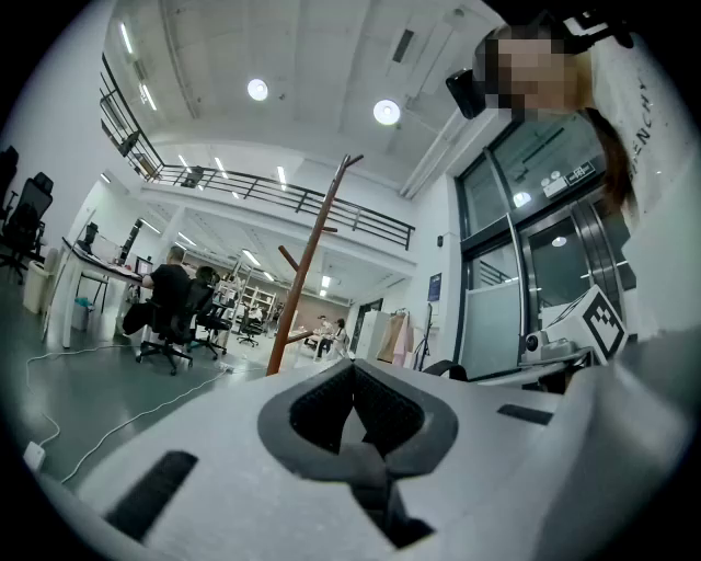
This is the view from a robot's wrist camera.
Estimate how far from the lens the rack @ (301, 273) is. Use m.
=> Around 0.506 m
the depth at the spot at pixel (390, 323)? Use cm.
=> Around 252.1 cm
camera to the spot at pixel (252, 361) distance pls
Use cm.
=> Around 264.9 cm
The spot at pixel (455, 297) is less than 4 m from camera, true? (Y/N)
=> Y
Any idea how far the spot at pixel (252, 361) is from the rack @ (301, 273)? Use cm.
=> Around 314.5 cm
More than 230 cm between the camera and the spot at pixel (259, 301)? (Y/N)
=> Y
